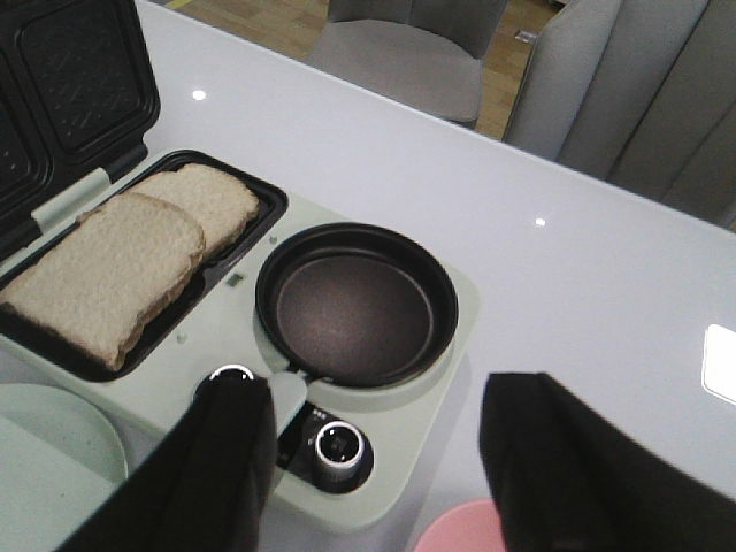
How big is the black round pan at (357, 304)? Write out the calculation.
Real span ≈ 16.1 cm
Opposite edges: (257, 305), (457, 305)
Apparent span = 457 − 257 = 200 px
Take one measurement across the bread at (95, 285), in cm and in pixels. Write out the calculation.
Real span ≈ 13.1 cm
Opposite edges: (57, 333), (164, 201)
Apparent span = √((164 − 57)² + (333 − 201)²) = 170 px
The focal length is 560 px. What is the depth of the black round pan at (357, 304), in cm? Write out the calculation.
Distance = focal length × real span ÷ apparent span = 560 × 16.1 ÷ 200 = 45.1 cm
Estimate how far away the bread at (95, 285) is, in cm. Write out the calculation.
Distance = focal length × real span ÷ apparent span = 560 × 13.1 ÷ 170 = 43.2 cm
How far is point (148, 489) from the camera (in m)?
0.080
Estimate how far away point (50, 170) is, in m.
0.469
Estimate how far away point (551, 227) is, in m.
0.672
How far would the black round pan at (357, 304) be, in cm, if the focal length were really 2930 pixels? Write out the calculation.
Distance = focal length × real span ÷ apparent span = 2930 × 16.1 ÷ 200 = 235.9 cm
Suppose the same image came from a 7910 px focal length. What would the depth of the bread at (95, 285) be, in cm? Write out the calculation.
Distance = focal length × real span ÷ apparent span = 7910 × 13.1 ÷ 170 = 609.5 cm
